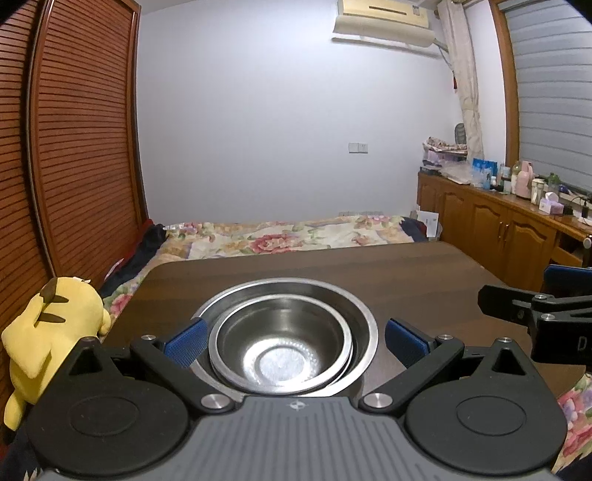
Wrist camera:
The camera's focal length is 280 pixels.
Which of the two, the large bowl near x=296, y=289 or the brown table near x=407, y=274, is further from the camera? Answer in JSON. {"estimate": "brown table"}
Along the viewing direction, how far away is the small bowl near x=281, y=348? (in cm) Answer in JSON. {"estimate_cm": 28.6}
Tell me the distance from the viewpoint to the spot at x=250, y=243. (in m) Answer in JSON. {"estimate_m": 1.370}
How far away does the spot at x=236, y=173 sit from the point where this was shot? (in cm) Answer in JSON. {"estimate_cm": 216.7}
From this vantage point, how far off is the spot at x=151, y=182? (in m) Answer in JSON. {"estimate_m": 2.098}
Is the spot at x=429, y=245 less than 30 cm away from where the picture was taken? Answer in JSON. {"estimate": false}
